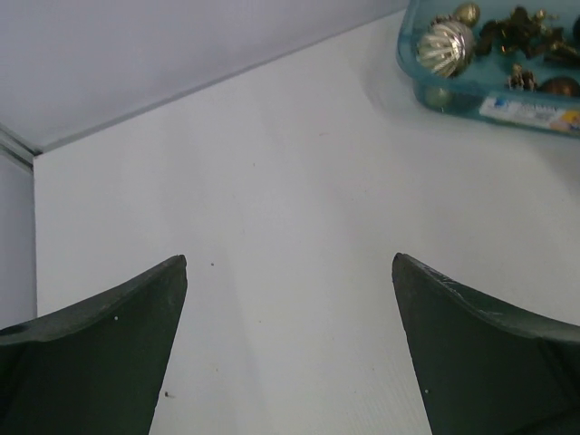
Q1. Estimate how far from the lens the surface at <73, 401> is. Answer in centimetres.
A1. 7.3 cm or so.

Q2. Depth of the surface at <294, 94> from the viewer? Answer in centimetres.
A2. Around 55.8 cm.

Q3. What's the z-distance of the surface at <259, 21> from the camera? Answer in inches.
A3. 21.7 in.

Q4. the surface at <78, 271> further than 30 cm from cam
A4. Yes

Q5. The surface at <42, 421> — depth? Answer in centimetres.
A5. Close to 6.7 cm.

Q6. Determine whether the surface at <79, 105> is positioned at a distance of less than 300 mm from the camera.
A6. No

